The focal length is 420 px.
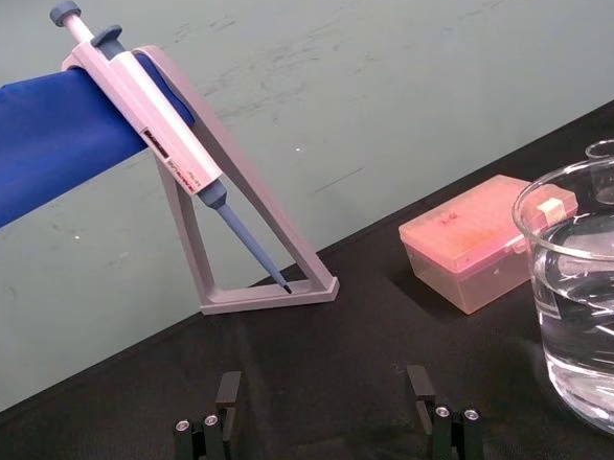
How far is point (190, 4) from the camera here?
0.569 m

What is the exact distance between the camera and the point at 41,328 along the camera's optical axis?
692 mm

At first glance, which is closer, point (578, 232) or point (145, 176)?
point (578, 232)

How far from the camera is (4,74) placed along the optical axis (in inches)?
21.02

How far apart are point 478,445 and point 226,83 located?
1.961 ft

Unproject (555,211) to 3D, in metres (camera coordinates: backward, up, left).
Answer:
(-0.219, 0.010, -0.133)

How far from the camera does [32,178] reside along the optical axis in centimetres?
24.7

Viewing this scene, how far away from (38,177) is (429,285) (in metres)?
0.297

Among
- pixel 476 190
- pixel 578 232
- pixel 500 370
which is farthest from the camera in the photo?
pixel 476 190

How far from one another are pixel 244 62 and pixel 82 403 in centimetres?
49.2

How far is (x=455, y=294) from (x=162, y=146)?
9.18 inches

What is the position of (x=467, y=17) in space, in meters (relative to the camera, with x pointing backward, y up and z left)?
(-0.700, 0.365, -0.274)

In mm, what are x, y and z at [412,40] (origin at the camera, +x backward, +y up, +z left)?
(-687, 318, -177)

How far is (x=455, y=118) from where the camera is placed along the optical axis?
2.528 feet

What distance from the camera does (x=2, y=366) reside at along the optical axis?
700 millimetres

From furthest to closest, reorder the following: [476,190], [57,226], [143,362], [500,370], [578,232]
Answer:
[57,226], [143,362], [476,190], [500,370], [578,232]

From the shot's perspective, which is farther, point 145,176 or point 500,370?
point 145,176

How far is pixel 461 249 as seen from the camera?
0.287m

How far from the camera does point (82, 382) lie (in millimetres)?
435

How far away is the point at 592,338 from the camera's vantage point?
0.188 meters

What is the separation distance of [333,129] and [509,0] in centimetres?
38.3

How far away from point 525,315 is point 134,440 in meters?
0.321

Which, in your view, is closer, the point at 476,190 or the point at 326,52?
the point at 476,190
